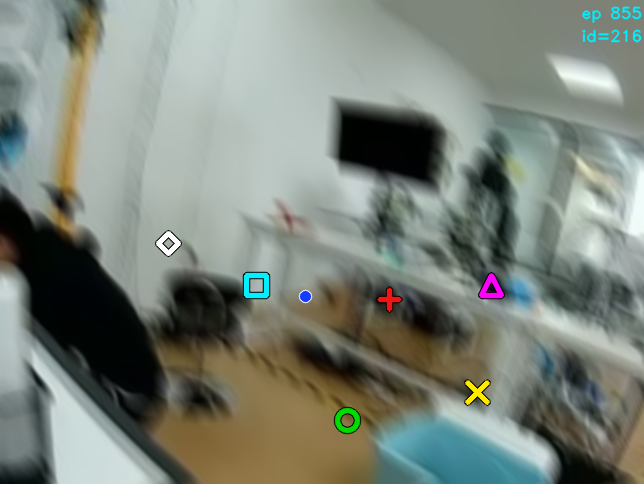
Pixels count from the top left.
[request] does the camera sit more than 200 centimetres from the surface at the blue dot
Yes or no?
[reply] Yes
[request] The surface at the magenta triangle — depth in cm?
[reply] 187
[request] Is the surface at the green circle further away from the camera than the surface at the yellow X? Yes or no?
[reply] No
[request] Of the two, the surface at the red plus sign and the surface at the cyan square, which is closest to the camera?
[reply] surface at the cyan square
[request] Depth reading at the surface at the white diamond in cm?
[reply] 294
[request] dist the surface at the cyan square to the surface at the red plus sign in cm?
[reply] 120
